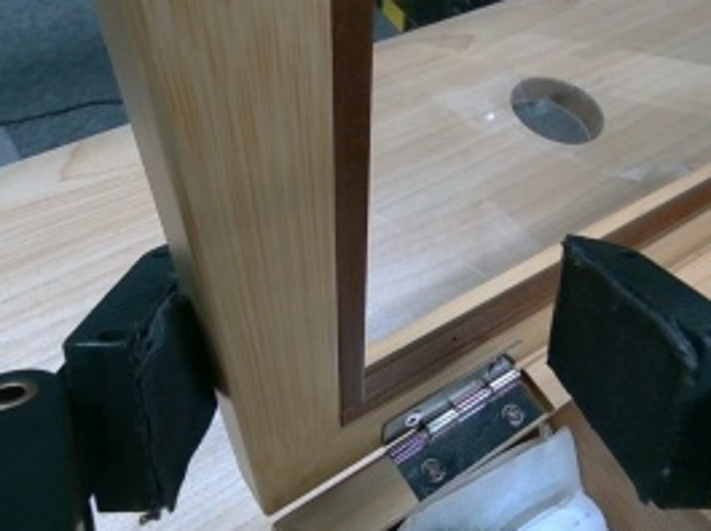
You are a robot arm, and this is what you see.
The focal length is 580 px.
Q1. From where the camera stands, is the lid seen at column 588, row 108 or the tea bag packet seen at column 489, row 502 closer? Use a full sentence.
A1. In the depth comparison of the lid seen at column 588, row 108 and the tea bag packet seen at column 489, row 502, the closer one is the tea bag packet.

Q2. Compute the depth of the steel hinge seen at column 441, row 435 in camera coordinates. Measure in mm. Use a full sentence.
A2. The camera sees the steel hinge seen at column 441, row 435 at a depth of 126 mm.

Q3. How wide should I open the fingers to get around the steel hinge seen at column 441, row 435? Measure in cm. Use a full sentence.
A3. The span of the steel hinge seen at column 441, row 435 from edge to edge is 1.7 cm.

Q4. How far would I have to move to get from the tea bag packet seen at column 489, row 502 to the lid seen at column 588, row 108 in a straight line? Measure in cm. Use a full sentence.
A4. The lid seen at column 588, row 108 lies at a distance from the tea bag packet seen at column 489, row 502 of about 24.2 cm.

